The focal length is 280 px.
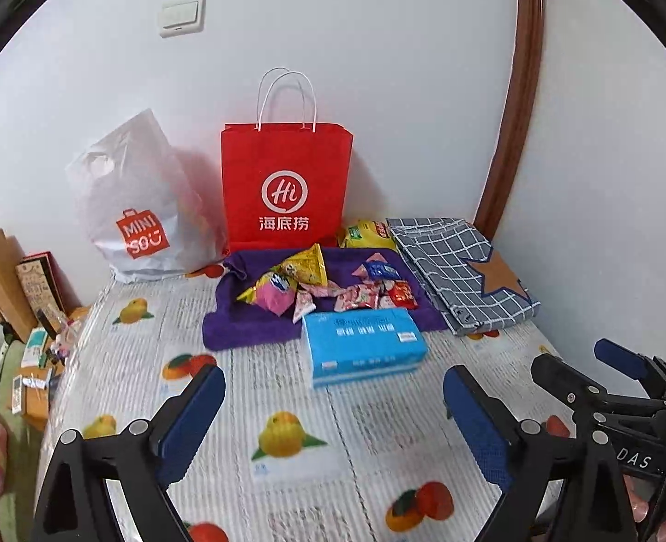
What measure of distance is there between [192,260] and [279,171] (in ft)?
0.781

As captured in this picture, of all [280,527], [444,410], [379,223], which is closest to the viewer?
[280,527]

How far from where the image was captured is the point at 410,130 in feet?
1.907

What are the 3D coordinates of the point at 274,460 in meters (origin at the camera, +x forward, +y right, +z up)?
(0.253, -0.064, -0.204)

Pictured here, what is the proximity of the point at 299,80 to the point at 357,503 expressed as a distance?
0.673 m

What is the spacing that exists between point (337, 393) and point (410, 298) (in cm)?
21.2

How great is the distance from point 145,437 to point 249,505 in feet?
0.789

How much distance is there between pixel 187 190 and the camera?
1.499 feet

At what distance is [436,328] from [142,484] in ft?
1.557

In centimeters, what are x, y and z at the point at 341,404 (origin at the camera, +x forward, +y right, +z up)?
(32.8, 1.1, -16.7)

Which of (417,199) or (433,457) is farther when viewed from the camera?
(417,199)

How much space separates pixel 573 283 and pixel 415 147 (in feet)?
1.635

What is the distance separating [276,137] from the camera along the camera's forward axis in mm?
435

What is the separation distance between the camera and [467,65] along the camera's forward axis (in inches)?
19.30

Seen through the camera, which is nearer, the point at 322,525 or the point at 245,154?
the point at 322,525

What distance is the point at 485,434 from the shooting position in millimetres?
69

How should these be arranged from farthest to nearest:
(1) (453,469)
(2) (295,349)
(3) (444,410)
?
1. (2) (295,349)
2. (3) (444,410)
3. (1) (453,469)

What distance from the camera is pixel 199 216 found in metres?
0.490

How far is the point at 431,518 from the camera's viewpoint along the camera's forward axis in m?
0.202

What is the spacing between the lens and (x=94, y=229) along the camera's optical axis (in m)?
0.392

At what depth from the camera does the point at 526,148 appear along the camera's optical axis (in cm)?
57.3

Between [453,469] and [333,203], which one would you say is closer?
[453,469]

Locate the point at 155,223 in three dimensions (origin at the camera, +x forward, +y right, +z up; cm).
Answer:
(42.5, -31.1, 8.8)
